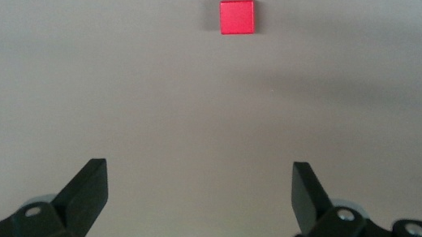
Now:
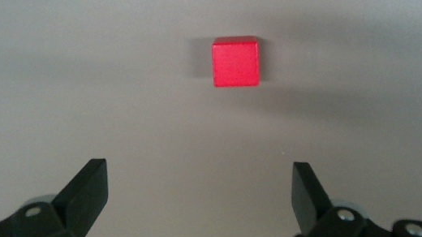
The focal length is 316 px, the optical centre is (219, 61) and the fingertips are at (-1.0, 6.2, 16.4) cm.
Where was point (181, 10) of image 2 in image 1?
out of view
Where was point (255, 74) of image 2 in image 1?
[251, 24]
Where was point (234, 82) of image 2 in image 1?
[236, 30]
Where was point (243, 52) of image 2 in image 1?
[243, 8]
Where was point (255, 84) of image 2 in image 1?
[251, 31]
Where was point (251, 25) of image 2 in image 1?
out of view
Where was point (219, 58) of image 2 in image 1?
[225, 12]
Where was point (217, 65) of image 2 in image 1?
[223, 17]
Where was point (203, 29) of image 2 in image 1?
out of view
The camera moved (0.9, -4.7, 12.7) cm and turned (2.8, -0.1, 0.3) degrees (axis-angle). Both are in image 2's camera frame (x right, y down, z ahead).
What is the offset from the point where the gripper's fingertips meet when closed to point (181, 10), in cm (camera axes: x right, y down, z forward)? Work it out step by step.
In image 1: out of view, so can't triangulate
Estimated depth ≈ 38.3 cm
Right of the camera = (x - centre x) * depth / focal length = (181 - 219) * 38.3 / 316 = -4.6 cm
Down from the camera = (y - centre y) * depth / focal length = (10 - 61) * 38.3 / 316 = -6.2 cm
From the fingertips = (right, down, depth) - fingertips = (-4.6, -6.2, 38.3) - (-1.0, 6.2, 16.4) = (-3.6, -12.4, 21.9) cm
Is that point where the fingertips would close? no
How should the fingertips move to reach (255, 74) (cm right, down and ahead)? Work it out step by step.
In image 1: (251, 24)
Lens distortion: small
With the camera's turn undone = (251, 24) rotated by (-2.8, 0.1, -0.3) degrees = (251, 39)
Disparity in y = 39 - 74 = -35 px
Pixels from centre = 39 - 61 = -22 px
Depth = (focal length * move down - pixels from centre * move ahead) / disparity = (316 * (-4.7) - (-22) * 12.7) / (-35) = (-1485.2 - (-279.4)) / (-35) = -1205.8 / (-35) = 34.5 cm
Right of the camera = (x - centre x) * depth / focal length = (255 - 219) * 34.5 / 316 = 3.9 cm
Down from the camera = (y - centre y) * depth / focal length = (74 - 61) * 34.5 / 316 = 1.4 cm
From the fingertips = (right, down, depth) - fingertips = (3.9, 1.4, 34.5) - (-1.0, 6.2, 16.4) = (4.9, -4.8, 18.1) cm
Is that point where the fingertips would close? no
